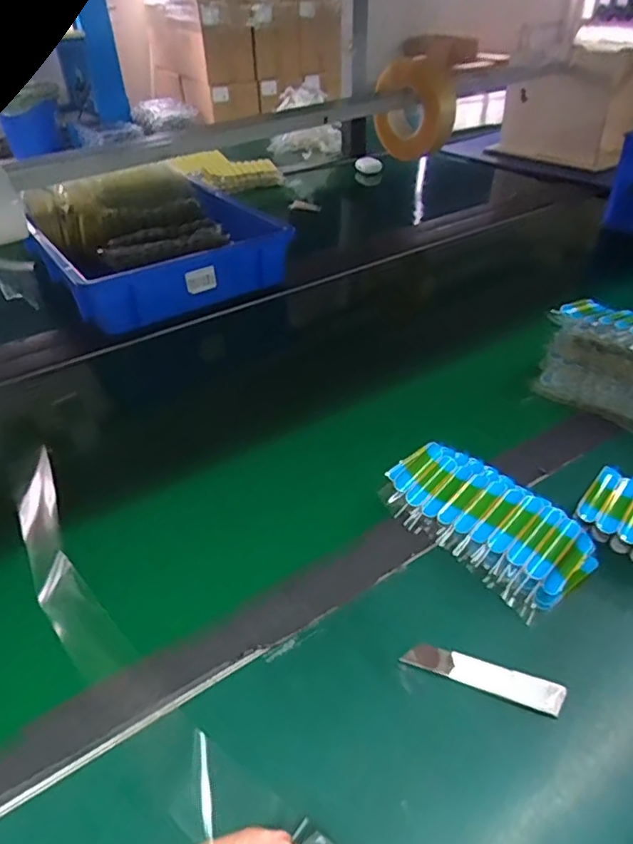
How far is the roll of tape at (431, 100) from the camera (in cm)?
98.6
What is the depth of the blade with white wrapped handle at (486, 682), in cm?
36.4
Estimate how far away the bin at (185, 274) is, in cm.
82.4
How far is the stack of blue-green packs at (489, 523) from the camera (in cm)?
45.1
